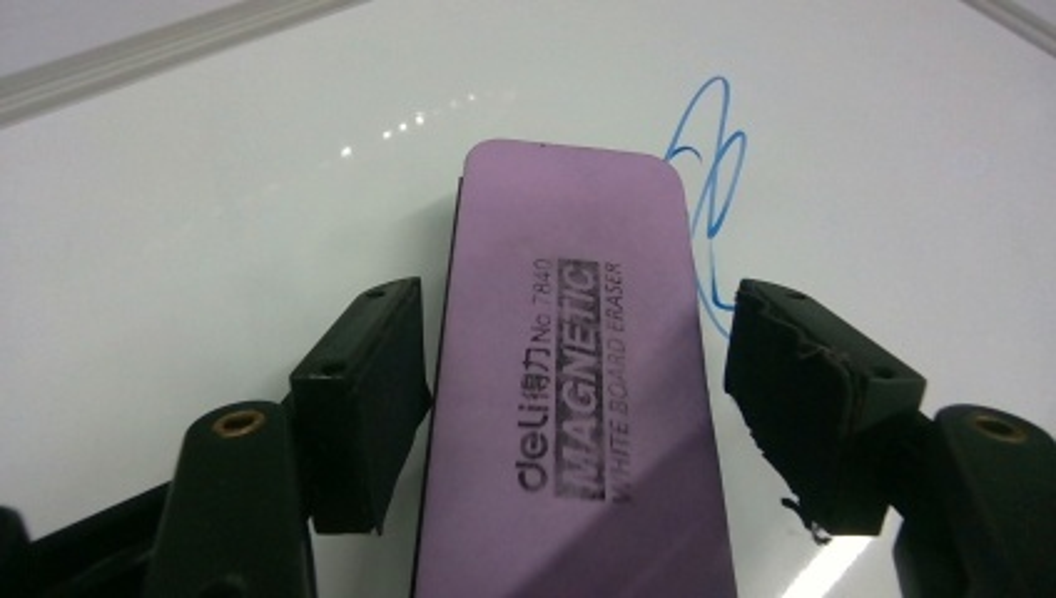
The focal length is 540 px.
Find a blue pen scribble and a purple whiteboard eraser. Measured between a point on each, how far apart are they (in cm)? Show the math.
Blue pen scribble: at (728, 145), depth: about 17.3 cm
Purple whiteboard eraser: at (574, 509), depth: about 7.7 cm
Offset across the image: about 9.8 cm
Depth offset = 17.3 - 7.7 = 9.6 cm
Distance = sqrt(offset across the image^2 + depth offset^2) = sqrt(9.8^2 + 9.6^2) = 13.7 cm
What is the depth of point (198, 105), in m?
0.156
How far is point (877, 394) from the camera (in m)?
0.065
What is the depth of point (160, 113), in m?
0.153
